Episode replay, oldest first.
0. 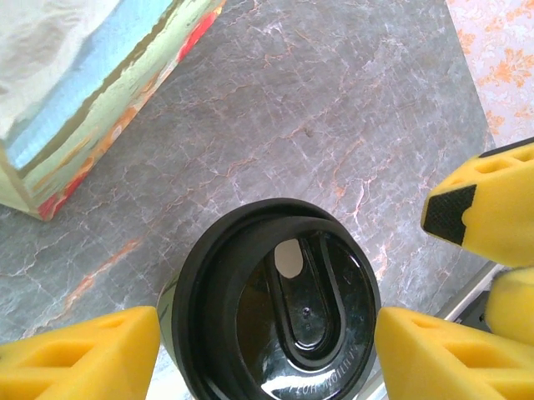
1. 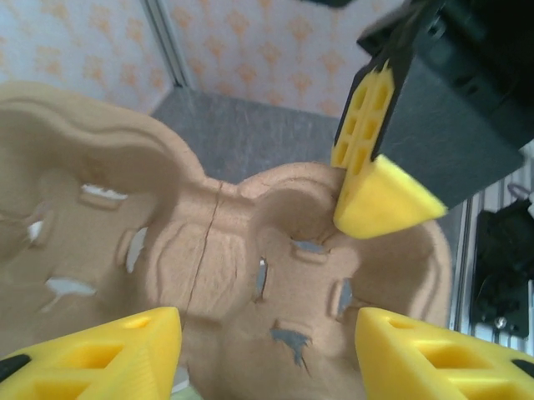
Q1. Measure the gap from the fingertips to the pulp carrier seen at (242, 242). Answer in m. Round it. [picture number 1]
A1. 0.04

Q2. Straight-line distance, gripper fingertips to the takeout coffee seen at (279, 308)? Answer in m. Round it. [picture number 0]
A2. 0.02

